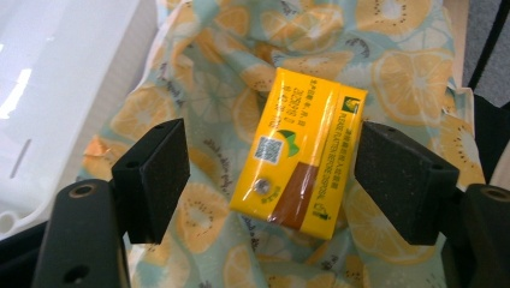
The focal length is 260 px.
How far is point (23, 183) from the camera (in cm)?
21.8
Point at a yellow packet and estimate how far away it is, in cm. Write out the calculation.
Location: (295, 174)
Edge pixels: (279, 223), (326, 81)
Span in pixels = √((326 - 279)² + (223 - 81)²) = 150 px
Physical span ≈ 6.2 cm
Depth = focal length × physical span / span in pixels = 260 × 6.2 / 150 = 10.7 cm
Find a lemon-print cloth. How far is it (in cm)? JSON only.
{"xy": [372, 45], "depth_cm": 16.0}
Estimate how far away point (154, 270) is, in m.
0.143
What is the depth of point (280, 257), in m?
0.168
